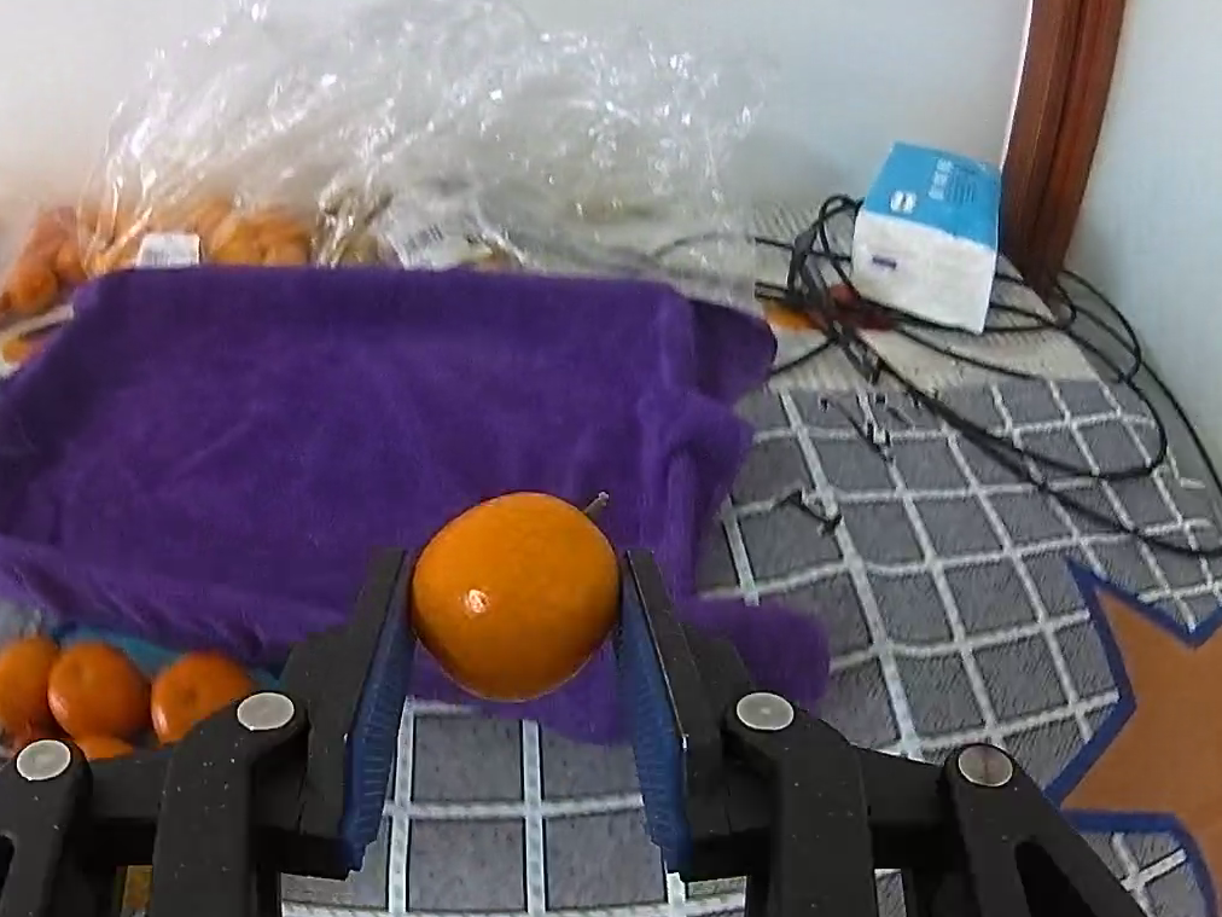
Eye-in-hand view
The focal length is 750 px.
Would pulling the blue-and-white tissue pack toward the orange seen at [516, 592] mean dragging it to the right in the image?
Options: no | yes
=> no
If someone behind the camera can't find the orange seen at [516, 592], should I say check to the right or left of the blue-and-white tissue pack?
Options: left | right
=> left
With the blue-and-white tissue pack in the right hand and the orange seen at [516, 592] in the left, each pinched across its width, which hand has the smaller gap between its fingers, left arm or right arm?
Options: right arm | left arm
=> left arm
If this photo were converted to a disparity image with closer points shown lighter, which would be darker, the blue-and-white tissue pack or the orange seen at [516, 592]?
Options: the blue-and-white tissue pack | the orange
=> the blue-and-white tissue pack
Under the rule 'ignore the blue-and-white tissue pack unless it is the farther of it and the orange seen at [516, 592] from the lens', is the blue-and-white tissue pack ignored?
Options: yes | no
=> no
If this image loads line by line from the top down, which of the blue-and-white tissue pack or the orange seen at [516, 592] appears on screen first?
Options: the orange | the blue-and-white tissue pack
=> the blue-and-white tissue pack
